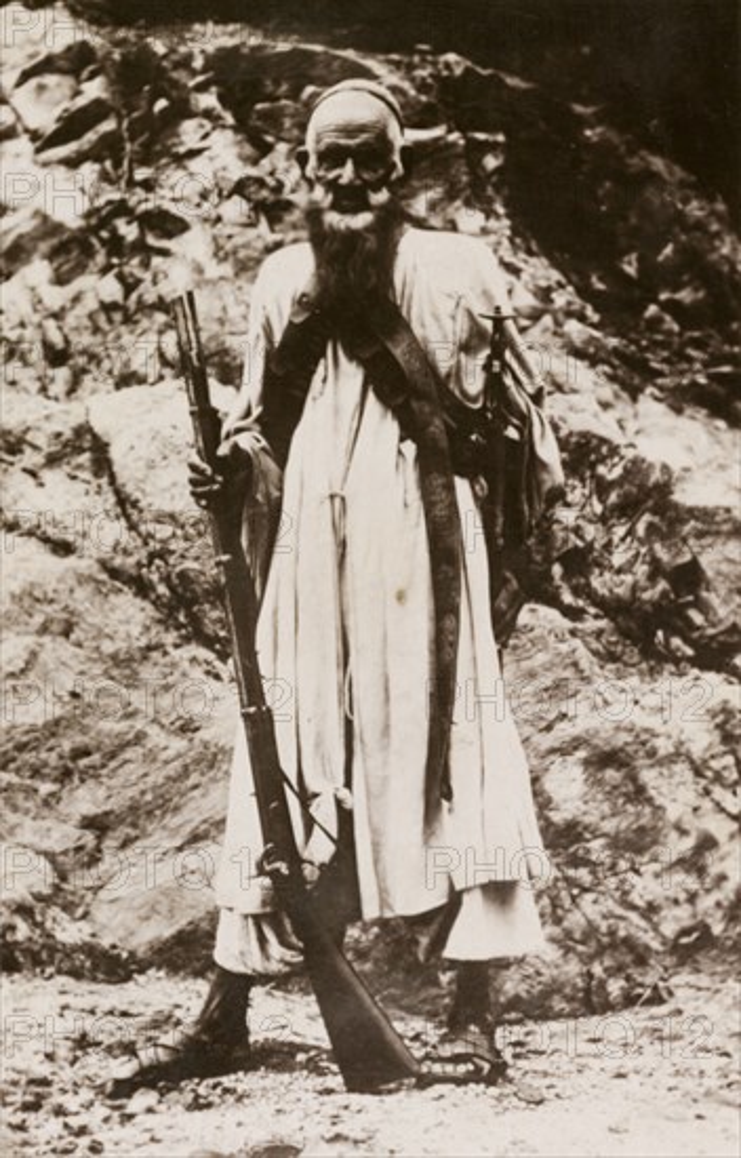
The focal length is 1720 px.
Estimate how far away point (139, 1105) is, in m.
4.168
